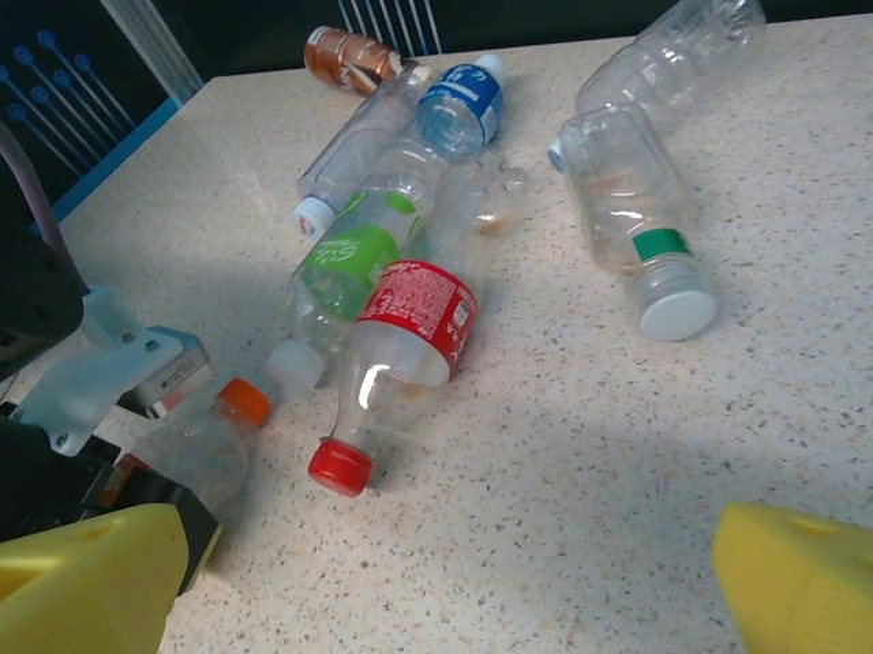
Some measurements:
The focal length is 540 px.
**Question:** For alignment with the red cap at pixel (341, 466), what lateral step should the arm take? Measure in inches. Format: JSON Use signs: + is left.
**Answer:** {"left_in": 1.9}

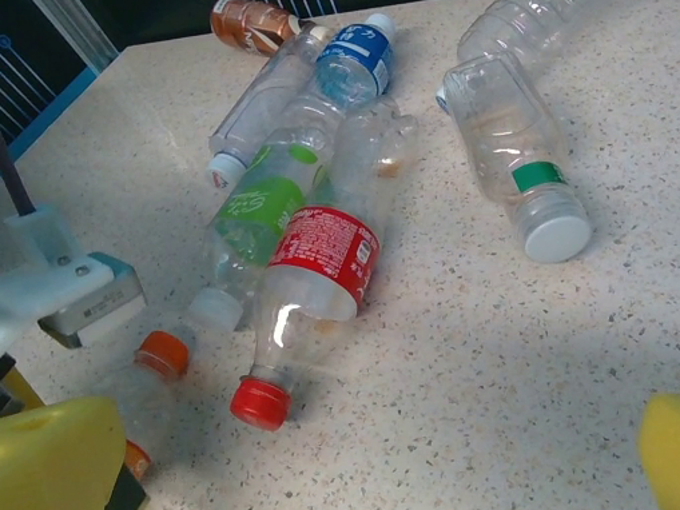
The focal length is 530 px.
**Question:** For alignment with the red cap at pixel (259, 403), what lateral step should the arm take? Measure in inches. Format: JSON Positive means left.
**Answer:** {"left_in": 2.4}

